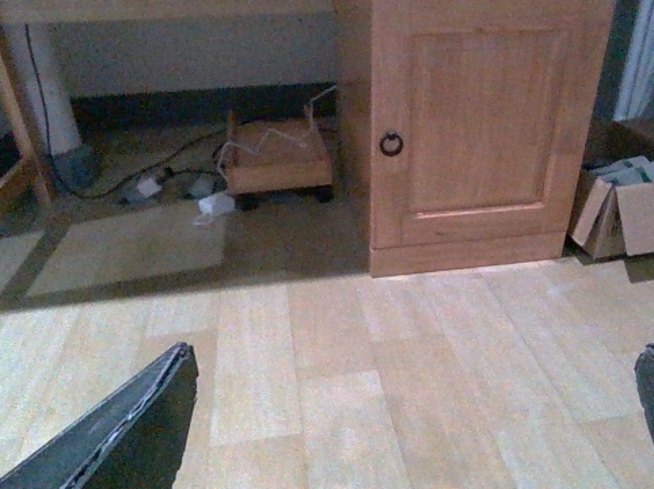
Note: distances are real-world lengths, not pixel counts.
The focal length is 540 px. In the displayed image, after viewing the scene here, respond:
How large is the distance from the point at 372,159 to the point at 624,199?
0.480m

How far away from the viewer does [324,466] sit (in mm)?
712

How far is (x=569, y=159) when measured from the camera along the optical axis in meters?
0.983

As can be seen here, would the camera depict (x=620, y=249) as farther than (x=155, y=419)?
Yes

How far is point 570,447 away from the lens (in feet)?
2.319

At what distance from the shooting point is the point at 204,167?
5.174 feet

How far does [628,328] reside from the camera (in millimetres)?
894

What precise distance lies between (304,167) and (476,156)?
1.659 feet

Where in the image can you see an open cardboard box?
(653,203)

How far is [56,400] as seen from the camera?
84.0cm

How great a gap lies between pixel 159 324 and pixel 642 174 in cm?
97.9

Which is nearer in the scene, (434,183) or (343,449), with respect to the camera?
(343,449)

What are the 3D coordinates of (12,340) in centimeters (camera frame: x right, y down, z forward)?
(-54.4, 16.8, 97.6)

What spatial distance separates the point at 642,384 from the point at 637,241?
1.027 meters

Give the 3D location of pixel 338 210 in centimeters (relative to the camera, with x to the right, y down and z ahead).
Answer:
(2.9, -8.2, 131.2)

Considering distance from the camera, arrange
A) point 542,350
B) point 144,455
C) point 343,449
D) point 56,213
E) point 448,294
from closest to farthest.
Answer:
point 144,455 → point 343,449 → point 542,350 → point 448,294 → point 56,213

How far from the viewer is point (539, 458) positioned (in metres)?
0.697

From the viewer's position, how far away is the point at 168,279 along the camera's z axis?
110.6 centimetres
